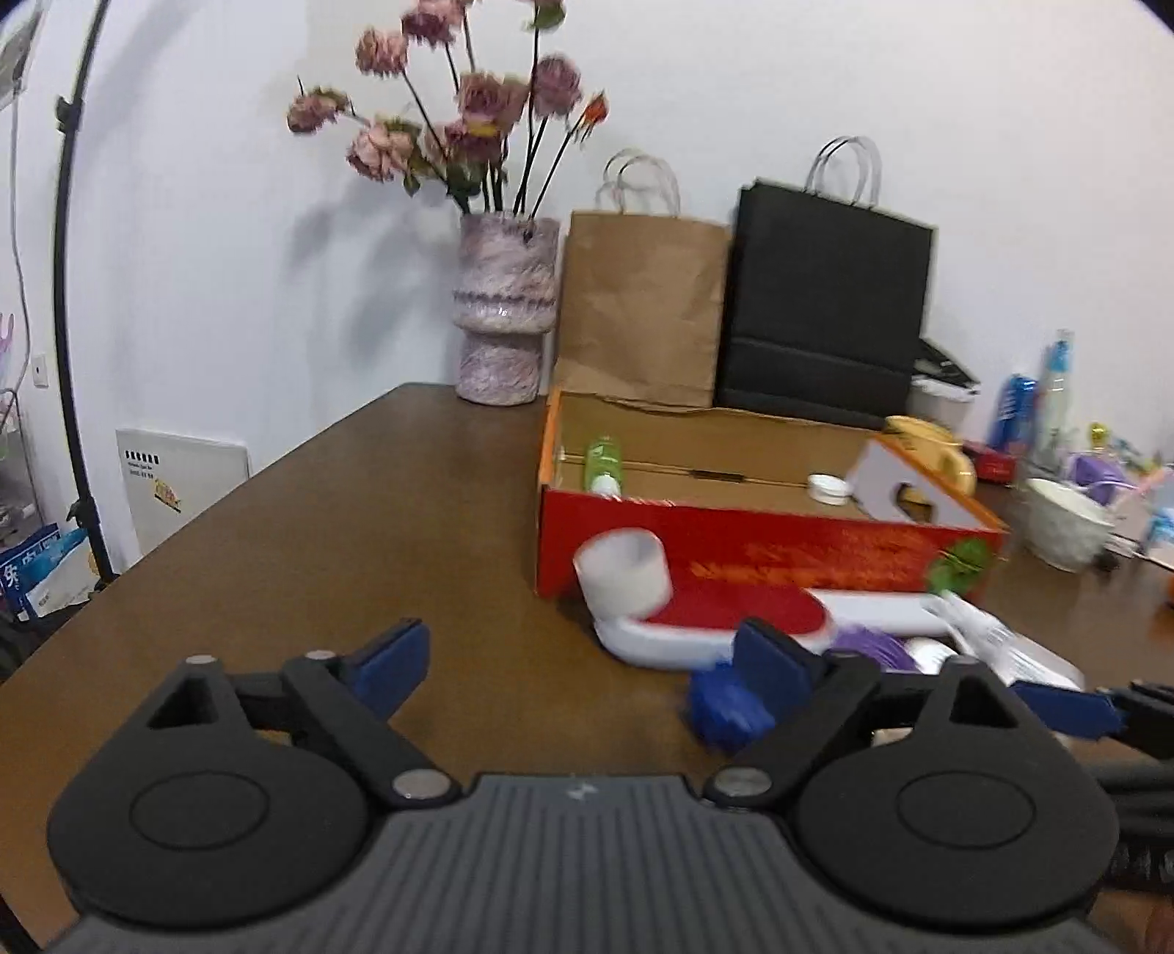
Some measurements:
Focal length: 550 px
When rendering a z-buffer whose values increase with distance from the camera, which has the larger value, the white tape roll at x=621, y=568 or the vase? The vase.
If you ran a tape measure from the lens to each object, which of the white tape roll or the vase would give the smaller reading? The white tape roll.
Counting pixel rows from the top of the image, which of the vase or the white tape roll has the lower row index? The vase.
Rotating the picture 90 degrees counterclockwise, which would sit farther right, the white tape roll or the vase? The white tape roll.
